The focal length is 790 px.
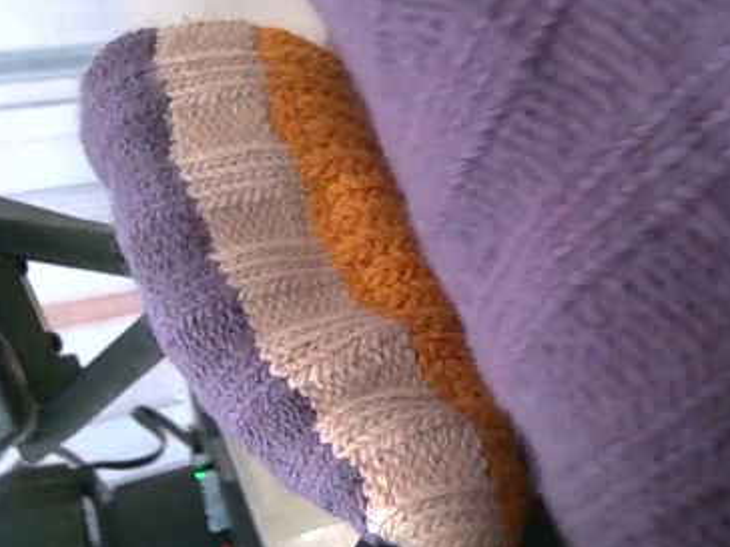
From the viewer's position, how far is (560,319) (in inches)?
2.59

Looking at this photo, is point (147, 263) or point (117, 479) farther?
point (117, 479)

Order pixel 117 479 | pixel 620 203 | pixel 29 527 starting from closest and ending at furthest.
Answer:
pixel 620 203
pixel 29 527
pixel 117 479

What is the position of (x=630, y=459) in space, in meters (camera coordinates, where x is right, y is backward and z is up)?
(0.021, -0.061, -0.015)

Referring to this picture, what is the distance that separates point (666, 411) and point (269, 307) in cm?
4.7

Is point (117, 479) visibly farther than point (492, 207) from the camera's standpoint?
Yes

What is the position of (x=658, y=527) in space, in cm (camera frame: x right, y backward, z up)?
(2.2, -5.8, -1.9)

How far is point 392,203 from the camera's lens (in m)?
0.093

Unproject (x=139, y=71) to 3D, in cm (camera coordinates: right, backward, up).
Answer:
(-2.6, -9.7, 2.4)

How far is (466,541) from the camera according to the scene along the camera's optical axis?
7.6 cm

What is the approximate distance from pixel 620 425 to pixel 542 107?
0.091 feet

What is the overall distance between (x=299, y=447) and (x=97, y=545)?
419 mm

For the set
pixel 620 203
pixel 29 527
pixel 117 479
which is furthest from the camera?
pixel 117 479

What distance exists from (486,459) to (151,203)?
0.047m

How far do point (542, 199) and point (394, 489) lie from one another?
0.108 feet

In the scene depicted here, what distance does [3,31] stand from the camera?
64.3 cm

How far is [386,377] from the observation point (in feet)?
0.283

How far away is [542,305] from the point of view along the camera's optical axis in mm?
68

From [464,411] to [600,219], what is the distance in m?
0.030

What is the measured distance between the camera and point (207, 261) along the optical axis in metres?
0.091

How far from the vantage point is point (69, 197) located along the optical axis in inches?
27.98

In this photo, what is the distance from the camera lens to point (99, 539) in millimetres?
460

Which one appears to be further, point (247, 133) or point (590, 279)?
point (247, 133)
